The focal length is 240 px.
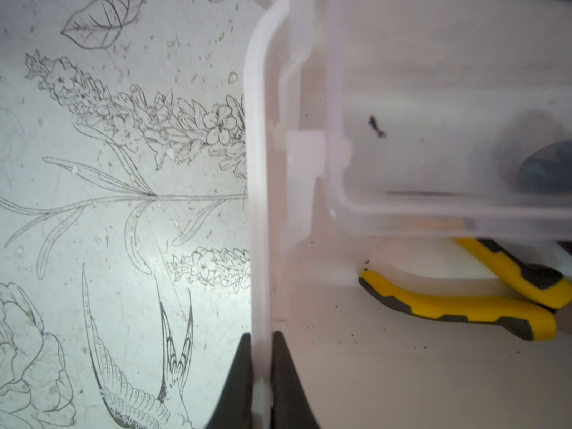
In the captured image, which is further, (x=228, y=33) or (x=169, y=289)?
(x=169, y=289)

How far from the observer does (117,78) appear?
0.461 ft

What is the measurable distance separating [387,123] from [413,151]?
2.0cm

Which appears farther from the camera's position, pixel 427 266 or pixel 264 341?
pixel 427 266

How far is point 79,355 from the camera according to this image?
0.17 m

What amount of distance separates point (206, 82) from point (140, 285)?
0.442 feet

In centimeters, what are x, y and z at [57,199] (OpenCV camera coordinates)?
(-16.0, -1.0, 15.2)

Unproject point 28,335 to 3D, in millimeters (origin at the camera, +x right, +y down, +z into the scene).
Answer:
(-200, 87, 168)

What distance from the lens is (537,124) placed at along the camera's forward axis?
0.455 feet

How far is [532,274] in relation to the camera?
136mm

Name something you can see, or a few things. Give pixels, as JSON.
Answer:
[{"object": "white rectangular plastic toolbox", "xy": [258, 208]}]

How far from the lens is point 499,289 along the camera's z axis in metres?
0.15

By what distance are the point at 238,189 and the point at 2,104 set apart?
0.560ft

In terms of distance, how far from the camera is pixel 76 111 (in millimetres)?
143

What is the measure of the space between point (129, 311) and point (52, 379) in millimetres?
92

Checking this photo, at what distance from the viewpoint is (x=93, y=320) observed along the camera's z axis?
0.17 m

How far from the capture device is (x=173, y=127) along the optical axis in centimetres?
14.5
